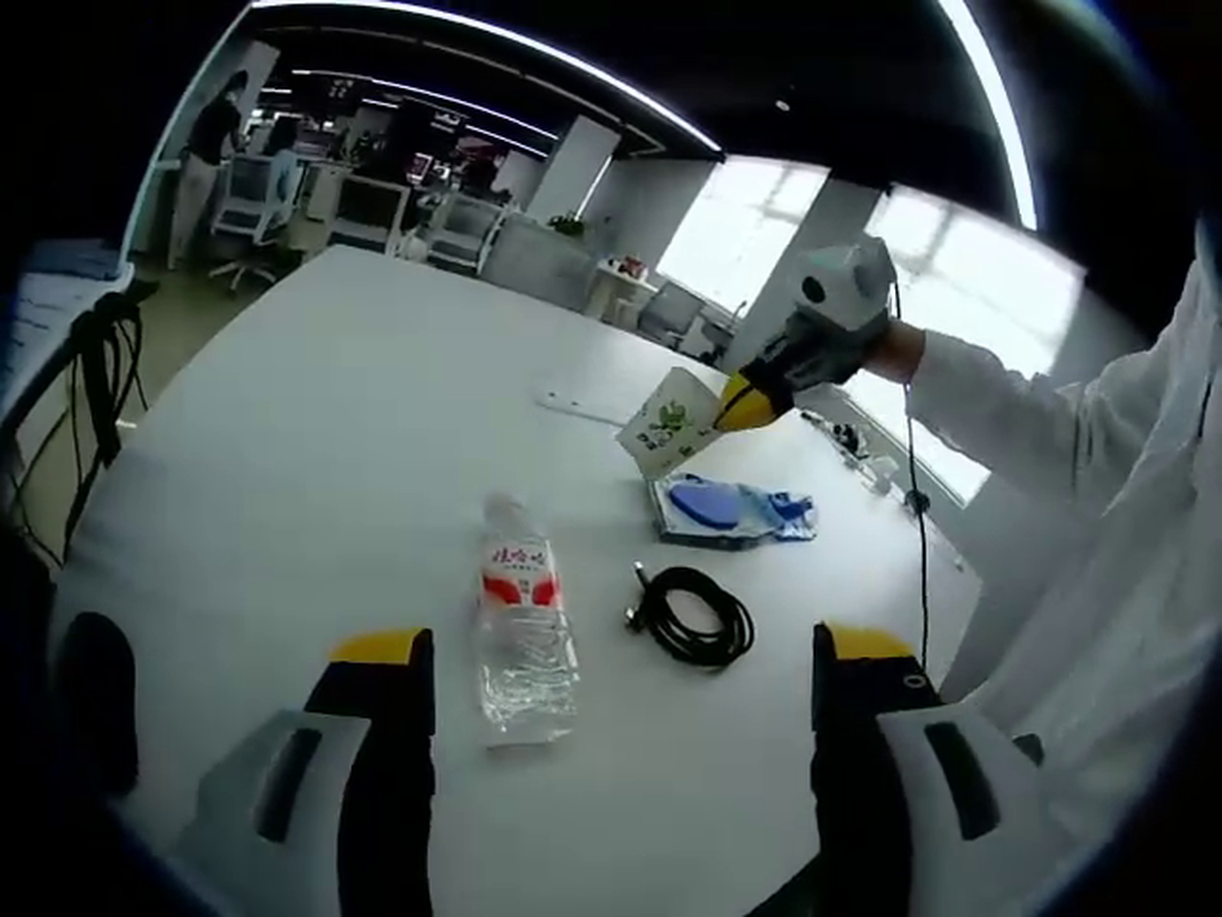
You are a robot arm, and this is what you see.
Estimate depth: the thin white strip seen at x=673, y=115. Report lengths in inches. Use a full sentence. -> From where the picture was taken, the thin white strip seen at x=673, y=115 is about 124.2 in away.
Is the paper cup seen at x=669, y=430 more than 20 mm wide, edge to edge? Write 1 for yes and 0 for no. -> 1
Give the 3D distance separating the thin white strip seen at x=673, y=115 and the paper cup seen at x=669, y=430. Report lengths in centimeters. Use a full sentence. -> Taking depth into account, the thin white strip seen at x=673, y=115 and the paper cup seen at x=669, y=430 are 460.3 cm apart.
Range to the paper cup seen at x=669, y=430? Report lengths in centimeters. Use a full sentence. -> The paper cup seen at x=669, y=430 sits 32.0 cm from the camera.
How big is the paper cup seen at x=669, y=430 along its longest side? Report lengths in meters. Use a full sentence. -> In real life, the paper cup seen at x=669, y=430 is about 0.084 m long.
